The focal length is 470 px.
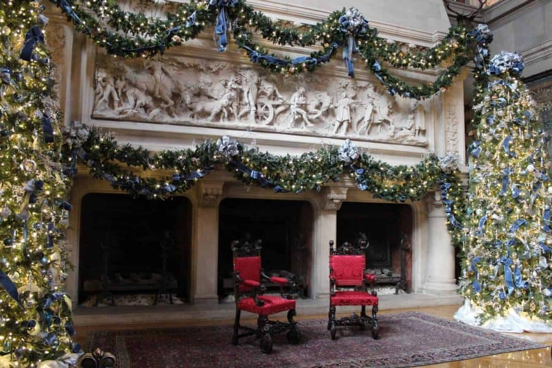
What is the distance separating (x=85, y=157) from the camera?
227 inches

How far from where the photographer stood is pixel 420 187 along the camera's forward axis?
25.1 ft

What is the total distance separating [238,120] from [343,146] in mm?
1667

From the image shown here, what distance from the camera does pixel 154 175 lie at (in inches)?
259

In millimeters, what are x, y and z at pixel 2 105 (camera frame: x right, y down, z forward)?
(-1891, -540, 3219)

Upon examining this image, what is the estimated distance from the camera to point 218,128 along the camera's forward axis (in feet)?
23.2

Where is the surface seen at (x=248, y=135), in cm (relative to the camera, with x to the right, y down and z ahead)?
(-42, -74, 711)

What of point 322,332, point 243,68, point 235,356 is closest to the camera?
point 235,356

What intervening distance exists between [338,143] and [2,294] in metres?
5.63

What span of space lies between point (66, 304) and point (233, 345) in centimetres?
215

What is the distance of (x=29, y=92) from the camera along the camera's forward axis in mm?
3500

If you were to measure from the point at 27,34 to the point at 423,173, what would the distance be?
20.0 ft

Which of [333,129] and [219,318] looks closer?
[219,318]

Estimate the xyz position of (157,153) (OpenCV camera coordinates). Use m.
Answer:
(-1.56, -0.40, 6.15)

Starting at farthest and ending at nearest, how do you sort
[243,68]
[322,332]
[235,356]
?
[243,68]
[322,332]
[235,356]

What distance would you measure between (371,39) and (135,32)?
3.68 m

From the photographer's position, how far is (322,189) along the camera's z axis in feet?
25.0

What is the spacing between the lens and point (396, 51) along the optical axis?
7.73m

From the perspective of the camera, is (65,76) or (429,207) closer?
(65,76)

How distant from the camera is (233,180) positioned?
6.95 m

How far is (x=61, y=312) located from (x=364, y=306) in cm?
363

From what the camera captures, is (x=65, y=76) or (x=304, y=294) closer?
(x=65, y=76)

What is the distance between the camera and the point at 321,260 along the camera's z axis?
7.59 meters
